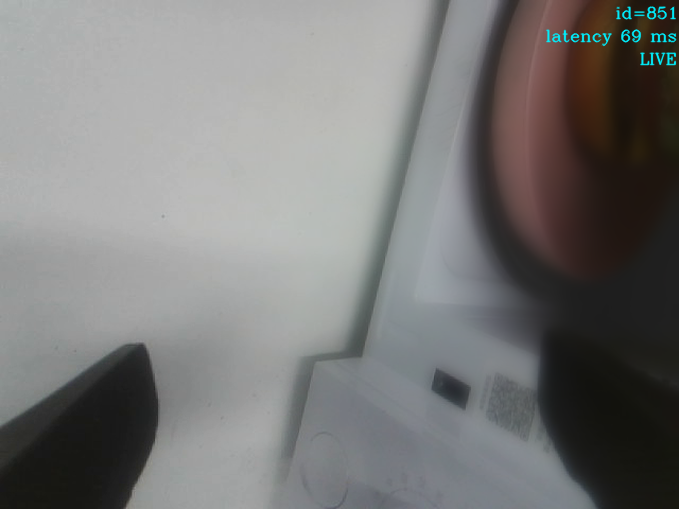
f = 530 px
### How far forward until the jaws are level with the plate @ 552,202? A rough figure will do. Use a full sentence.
To be level with the plate @ 552,202, the gripper must still advance 196 mm.

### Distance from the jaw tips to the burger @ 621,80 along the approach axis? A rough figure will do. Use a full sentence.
The forward offset of the burger @ 621,80 from the gripper's fingertips along the gripper's axis is 195 mm.

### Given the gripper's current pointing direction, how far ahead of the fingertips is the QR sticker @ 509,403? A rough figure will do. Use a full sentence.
The axial distance from the jaws to the QR sticker @ 509,403 is 74 mm.

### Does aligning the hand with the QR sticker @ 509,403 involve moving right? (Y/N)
Y

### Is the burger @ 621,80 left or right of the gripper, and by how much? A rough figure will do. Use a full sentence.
The left/right displacement of the burger @ 621,80 relative to the tool tip is 156 mm right.

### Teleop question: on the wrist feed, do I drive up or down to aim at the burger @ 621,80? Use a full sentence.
To line up on the burger @ 621,80, the camera view shows the gripper should go up.

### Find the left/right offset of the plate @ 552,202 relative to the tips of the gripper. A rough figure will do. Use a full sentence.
Centering the tool tip on the plate @ 552,202 calls for a sideways translation of 129 mm right.

